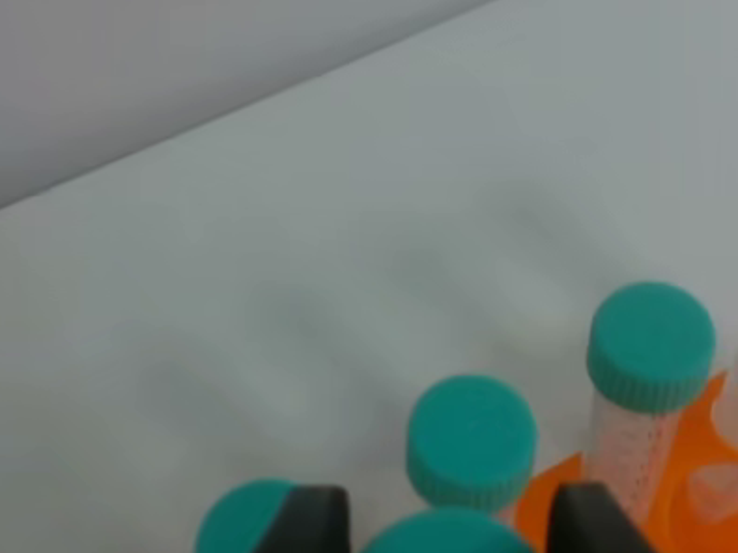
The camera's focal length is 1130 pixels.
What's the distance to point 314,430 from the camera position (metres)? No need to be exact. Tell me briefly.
From where the picture was taken, point 314,430 is about 0.31m away.

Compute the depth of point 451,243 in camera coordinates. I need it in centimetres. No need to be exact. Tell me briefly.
The depth of point 451,243 is 35cm.

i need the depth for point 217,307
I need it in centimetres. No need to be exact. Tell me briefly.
From where the picture was taken, point 217,307 is about 34cm away.

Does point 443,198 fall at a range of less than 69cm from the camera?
Yes

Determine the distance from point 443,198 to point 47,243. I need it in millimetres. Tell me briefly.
The segment joining point 443,198 and point 47,243 has a length of 123mm.

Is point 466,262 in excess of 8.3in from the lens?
Yes

